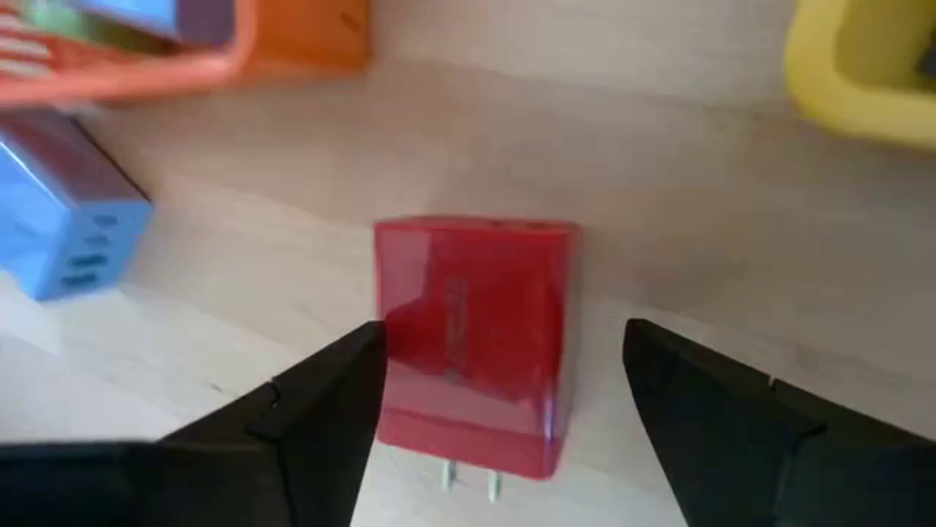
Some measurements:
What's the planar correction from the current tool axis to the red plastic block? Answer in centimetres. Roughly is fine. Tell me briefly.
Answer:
1 centimetre left and 2 centimetres up in the gripper frame.
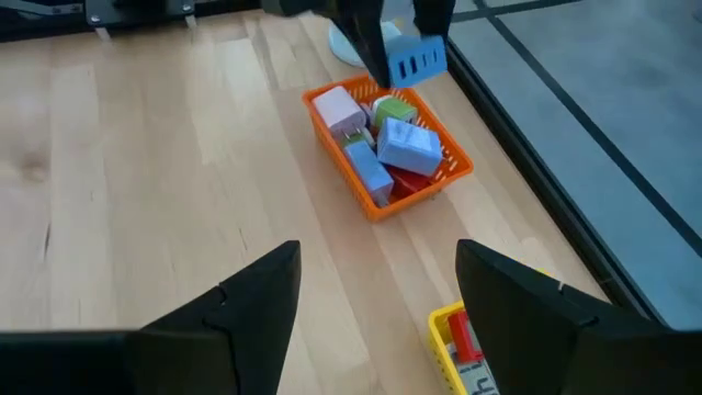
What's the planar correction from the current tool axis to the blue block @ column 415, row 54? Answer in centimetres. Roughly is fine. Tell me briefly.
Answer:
4 centimetres right and 6 centimetres up in the gripper frame.
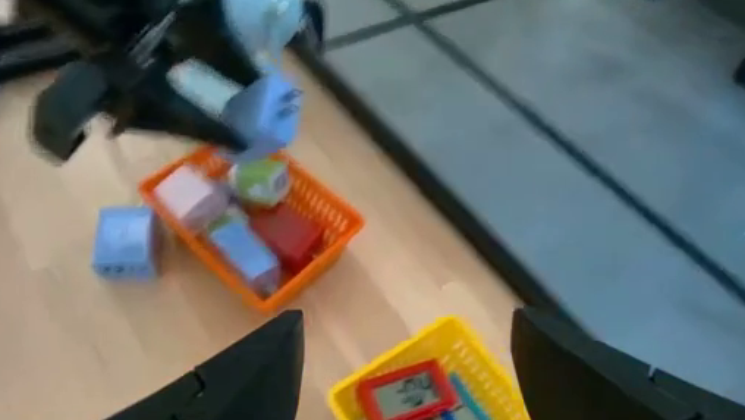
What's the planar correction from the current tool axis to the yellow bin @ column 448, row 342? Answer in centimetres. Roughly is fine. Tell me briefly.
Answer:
5 centimetres right and 13 centimetres down in the gripper frame.
